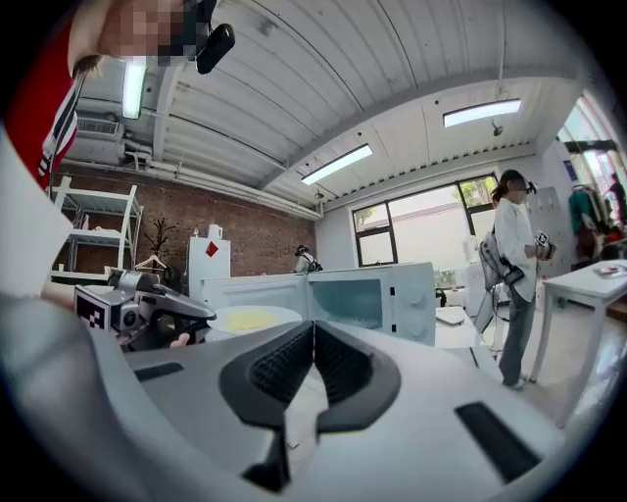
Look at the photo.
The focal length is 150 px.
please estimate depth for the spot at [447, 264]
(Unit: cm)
about 221.0 centimeters
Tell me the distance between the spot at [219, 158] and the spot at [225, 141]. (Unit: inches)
about 14.6 inches
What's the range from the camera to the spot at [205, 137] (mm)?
about 1418 millimeters
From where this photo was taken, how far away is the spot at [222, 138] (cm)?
about 141.8 centimeters
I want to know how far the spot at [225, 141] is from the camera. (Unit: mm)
about 1581 millimeters
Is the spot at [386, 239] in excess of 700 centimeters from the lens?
nope
